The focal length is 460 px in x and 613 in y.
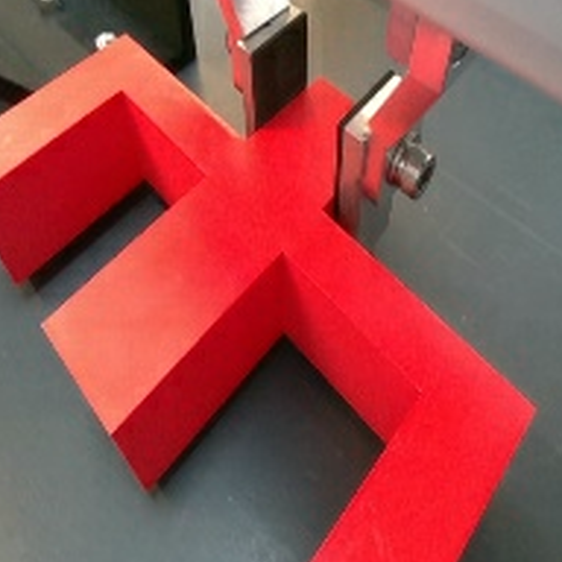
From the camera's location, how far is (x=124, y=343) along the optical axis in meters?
0.121

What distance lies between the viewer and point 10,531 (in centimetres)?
12.4

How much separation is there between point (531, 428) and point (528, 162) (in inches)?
3.47

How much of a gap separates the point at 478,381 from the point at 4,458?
13.4cm

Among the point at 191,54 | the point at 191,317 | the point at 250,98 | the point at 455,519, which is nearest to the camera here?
the point at 455,519

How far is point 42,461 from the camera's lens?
0.133m

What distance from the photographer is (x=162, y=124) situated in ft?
0.518

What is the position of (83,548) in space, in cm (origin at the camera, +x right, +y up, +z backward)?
(-5.3, -5.4, -12.1)

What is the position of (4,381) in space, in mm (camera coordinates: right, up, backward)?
(-88, -24, -145)

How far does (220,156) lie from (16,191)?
7.1 centimetres

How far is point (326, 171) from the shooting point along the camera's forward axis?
145mm

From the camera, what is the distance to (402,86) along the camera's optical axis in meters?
0.119

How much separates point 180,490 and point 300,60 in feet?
0.361

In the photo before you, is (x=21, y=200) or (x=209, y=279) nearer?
(x=209, y=279)

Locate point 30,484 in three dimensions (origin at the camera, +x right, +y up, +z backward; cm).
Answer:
(-7.1, -4.4, -13.0)

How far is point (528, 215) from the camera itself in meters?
0.168

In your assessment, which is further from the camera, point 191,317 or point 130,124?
point 130,124

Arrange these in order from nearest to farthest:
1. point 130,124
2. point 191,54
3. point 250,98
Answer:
point 250,98
point 130,124
point 191,54

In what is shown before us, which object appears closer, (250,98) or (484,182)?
(250,98)

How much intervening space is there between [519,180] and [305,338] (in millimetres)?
101

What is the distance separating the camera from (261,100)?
0.152 meters

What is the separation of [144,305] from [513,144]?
0.153 m

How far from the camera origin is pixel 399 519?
0.320 feet
